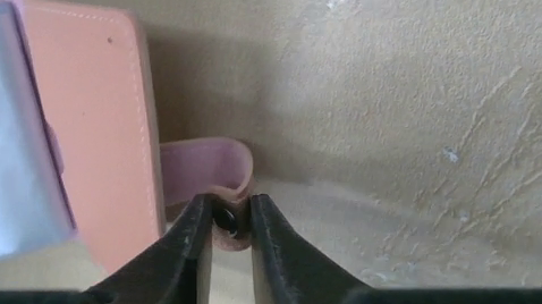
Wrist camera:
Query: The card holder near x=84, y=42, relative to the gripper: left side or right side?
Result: Horizontally, the card holder near x=84, y=42 is offset from the gripper to the left.
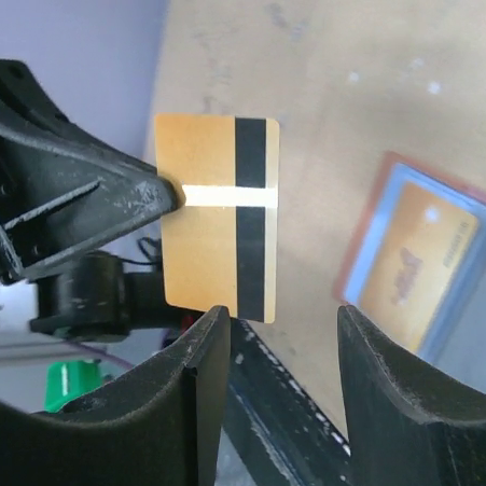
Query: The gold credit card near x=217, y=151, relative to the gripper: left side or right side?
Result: Horizontally, the gold credit card near x=217, y=151 is offset from the gripper to the left.
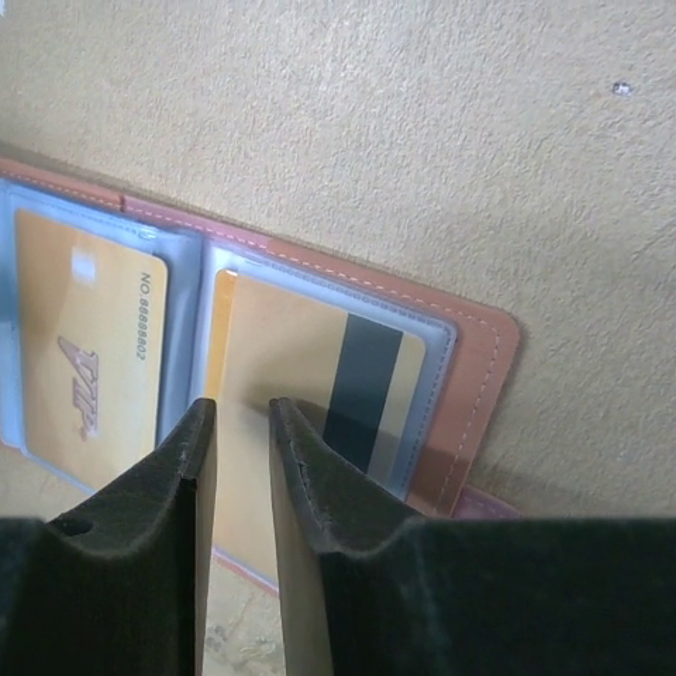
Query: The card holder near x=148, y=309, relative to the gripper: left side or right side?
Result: Horizontally, the card holder near x=148, y=309 is offset from the gripper to the left.
